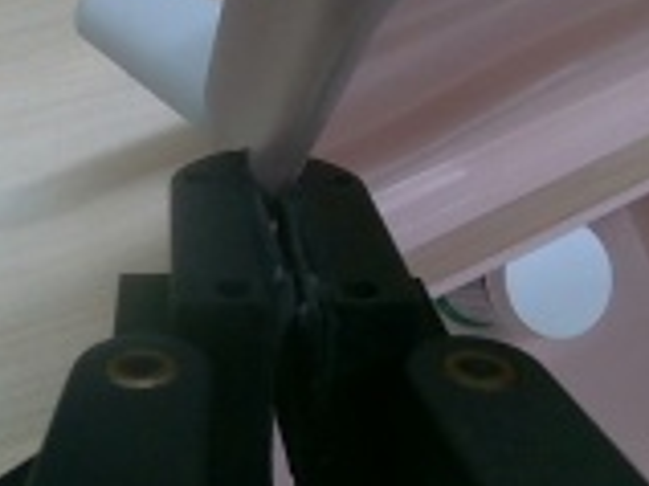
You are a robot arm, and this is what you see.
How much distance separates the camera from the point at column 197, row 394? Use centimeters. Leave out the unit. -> 7.0
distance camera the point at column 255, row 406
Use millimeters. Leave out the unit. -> 83
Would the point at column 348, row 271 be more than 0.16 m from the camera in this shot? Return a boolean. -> False
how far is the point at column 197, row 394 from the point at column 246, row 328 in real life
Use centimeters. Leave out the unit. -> 1.2
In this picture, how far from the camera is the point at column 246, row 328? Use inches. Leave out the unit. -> 3.2
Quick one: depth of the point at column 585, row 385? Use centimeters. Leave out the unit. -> 37.5
